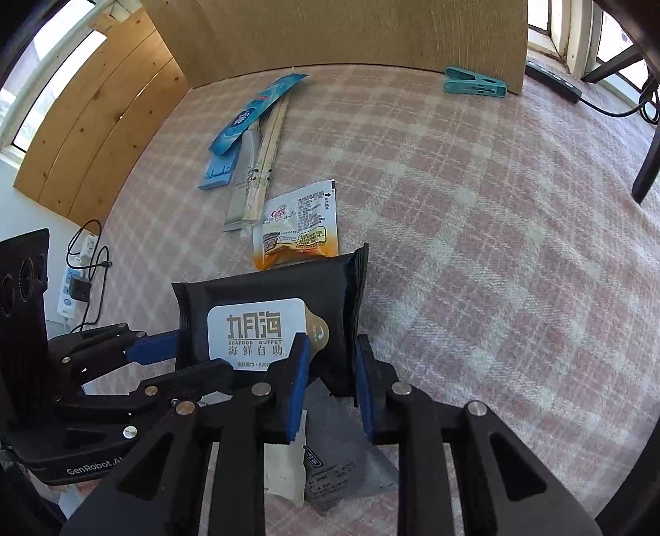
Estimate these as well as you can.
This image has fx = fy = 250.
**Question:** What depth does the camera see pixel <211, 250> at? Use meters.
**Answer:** Depth: 0.188 meters.

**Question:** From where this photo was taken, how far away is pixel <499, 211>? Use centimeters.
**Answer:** Its depth is about 11.8 centimeters.

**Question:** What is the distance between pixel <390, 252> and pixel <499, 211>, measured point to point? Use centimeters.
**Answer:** About 7.0 centimeters apart.

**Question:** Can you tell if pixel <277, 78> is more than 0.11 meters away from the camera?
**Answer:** Yes.

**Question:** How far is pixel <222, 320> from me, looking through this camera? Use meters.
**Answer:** Looks like 0.145 meters.

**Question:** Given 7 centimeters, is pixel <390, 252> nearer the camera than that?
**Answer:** No.

